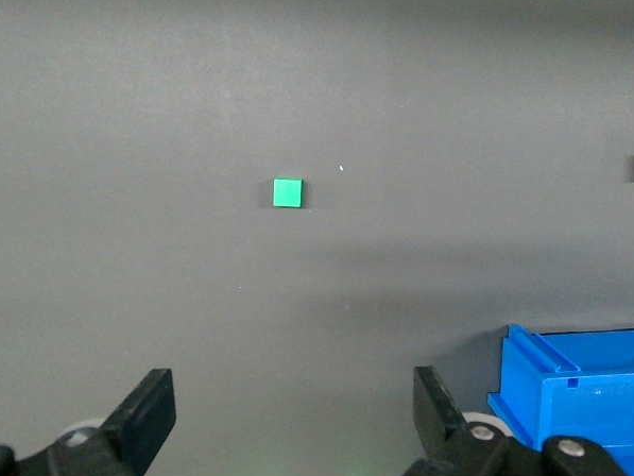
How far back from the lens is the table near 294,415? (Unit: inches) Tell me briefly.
Relative to the camera, the table near 294,415 sits at a depth of 25.3 in.
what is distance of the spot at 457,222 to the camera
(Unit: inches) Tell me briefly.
The spot at 457,222 lies at roughly 23.0 in from the camera.
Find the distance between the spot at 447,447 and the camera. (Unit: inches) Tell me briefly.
In this image, the depth of the spot at 447,447 is roughly 4.0 in.
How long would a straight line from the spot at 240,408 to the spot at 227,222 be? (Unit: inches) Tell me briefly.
Measured in 3D, the distance from the spot at 240,408 to the spot at 227,222 is 11.5 in.
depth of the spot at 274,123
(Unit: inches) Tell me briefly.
Measured from the camera, the spot at 274,123 is 21.8 in away.
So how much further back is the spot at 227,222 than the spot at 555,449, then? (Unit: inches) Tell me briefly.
Depth-wise, the spot at 227,222 exceeds the spot at 555,449 by 19.1 in.
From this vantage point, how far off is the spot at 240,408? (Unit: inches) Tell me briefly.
The z-distance from the camera to the spot at 240,408 is 25.1 in.
